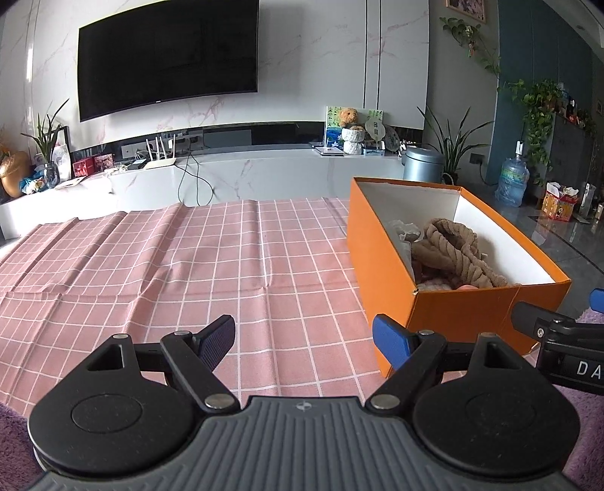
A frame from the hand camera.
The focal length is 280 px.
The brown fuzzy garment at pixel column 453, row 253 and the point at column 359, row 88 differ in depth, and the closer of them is the brown fuzzy garment at pixel column 453, row 253.
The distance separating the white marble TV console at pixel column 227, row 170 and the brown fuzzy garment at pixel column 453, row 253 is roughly 1.43 meters.
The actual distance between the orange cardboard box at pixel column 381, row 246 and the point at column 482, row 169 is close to 2.42 meters.
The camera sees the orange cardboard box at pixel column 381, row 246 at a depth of 0.28 meters.
